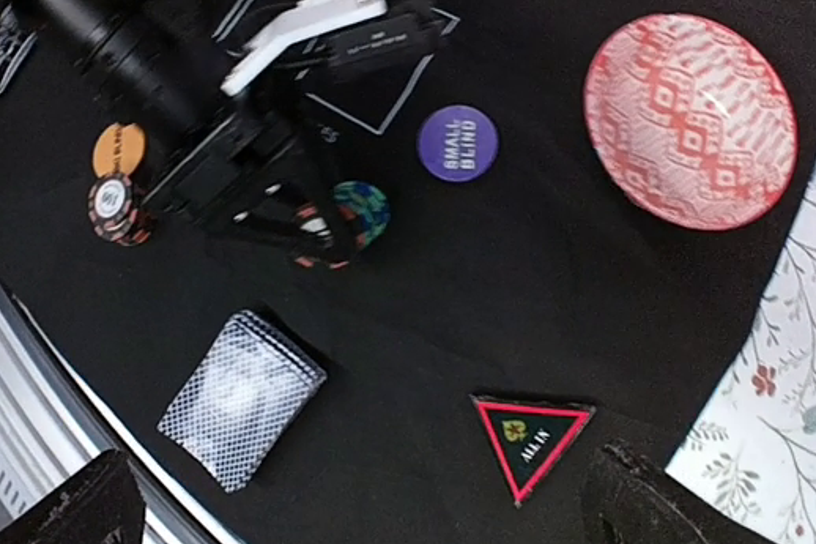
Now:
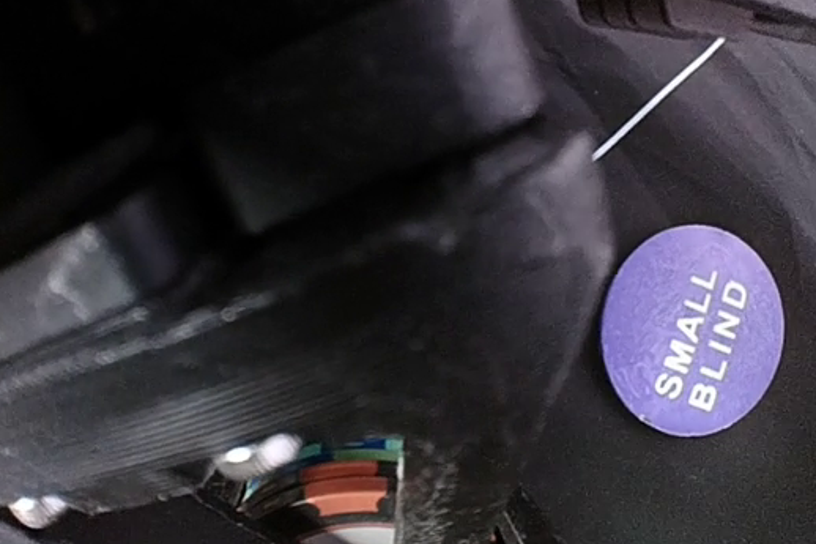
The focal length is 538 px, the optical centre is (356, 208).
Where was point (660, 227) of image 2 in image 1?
[434, 110]
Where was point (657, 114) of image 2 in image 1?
[422, 74]
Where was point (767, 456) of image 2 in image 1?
[512, 179]
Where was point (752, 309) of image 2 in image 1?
[479, 128]
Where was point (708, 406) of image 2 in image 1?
[471, 167]
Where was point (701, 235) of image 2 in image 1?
[448, 109]
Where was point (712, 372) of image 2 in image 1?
[468, 155]
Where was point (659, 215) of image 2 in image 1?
[430, 109]
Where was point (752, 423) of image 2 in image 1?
[497, 169]
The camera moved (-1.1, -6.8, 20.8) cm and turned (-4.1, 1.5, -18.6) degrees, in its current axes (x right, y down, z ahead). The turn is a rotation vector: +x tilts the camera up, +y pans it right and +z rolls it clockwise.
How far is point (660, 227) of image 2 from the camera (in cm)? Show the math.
Same point in image 1: (434, 110)
Lens distortion: too large to triangulate
Depth ≈ 10.8 cm
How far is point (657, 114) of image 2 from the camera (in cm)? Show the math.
Same point in image 1: (422, 74)
Lens distortion: too large to triangulate
Depth ≈ 11.4 cm
